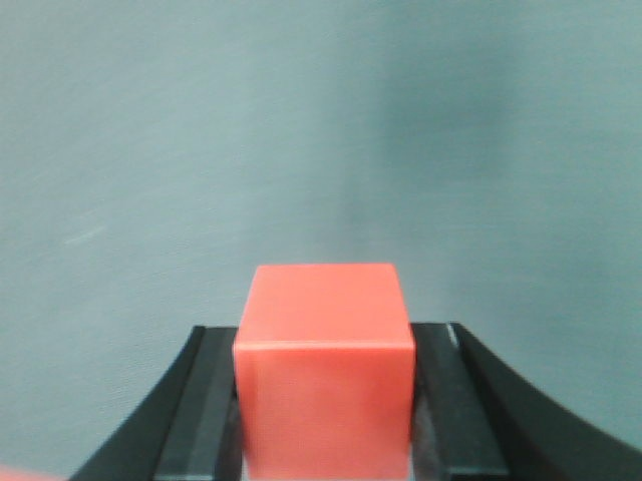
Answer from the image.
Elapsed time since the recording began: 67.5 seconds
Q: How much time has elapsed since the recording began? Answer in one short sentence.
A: 67.5 seconds have elapsed since the recording began.
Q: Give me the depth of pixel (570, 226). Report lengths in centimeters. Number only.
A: 24.2
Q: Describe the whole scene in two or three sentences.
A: A smooth, glossy red block sits between two dark gripper jaws at the bottom of the view. Behind it is a plain grey-green surface with some soft, darker shading. A bit of something reddish also shows in the bottom-left corner.
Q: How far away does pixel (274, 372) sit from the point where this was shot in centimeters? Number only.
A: 9.1
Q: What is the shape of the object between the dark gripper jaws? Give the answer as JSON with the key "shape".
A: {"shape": "cuboid"}
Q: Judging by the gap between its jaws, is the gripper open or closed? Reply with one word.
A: Open
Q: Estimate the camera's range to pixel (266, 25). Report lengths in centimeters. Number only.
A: 26.9
